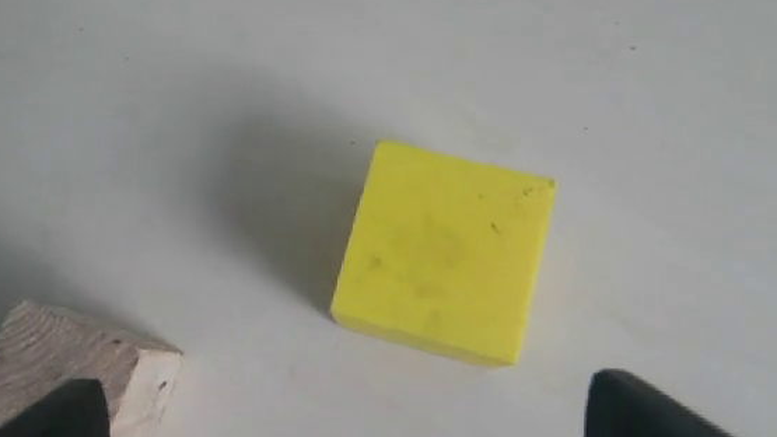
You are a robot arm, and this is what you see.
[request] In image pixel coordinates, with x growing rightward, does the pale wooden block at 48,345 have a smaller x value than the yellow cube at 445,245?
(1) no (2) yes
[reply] 2
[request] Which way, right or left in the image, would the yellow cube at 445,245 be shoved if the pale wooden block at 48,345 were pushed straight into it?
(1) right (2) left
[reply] 1
